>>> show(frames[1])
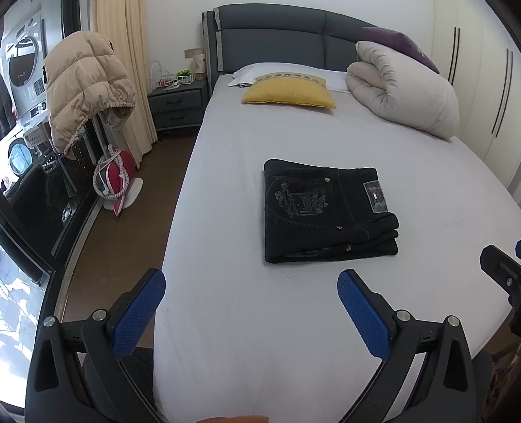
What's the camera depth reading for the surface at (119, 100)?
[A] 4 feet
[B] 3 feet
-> B
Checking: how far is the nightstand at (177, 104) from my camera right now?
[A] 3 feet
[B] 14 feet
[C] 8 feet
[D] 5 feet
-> D
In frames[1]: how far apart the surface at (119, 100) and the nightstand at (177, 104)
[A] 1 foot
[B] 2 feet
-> B
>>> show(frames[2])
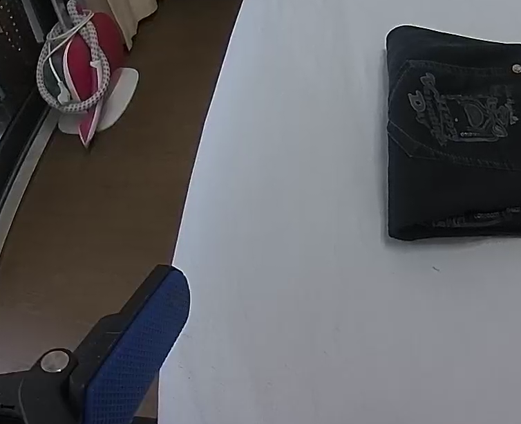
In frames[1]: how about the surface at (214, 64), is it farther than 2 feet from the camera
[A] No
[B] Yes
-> B
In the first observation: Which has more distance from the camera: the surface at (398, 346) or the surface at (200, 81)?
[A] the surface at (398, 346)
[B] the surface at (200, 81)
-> B
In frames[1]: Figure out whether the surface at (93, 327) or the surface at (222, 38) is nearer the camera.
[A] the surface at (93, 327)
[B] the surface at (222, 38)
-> A
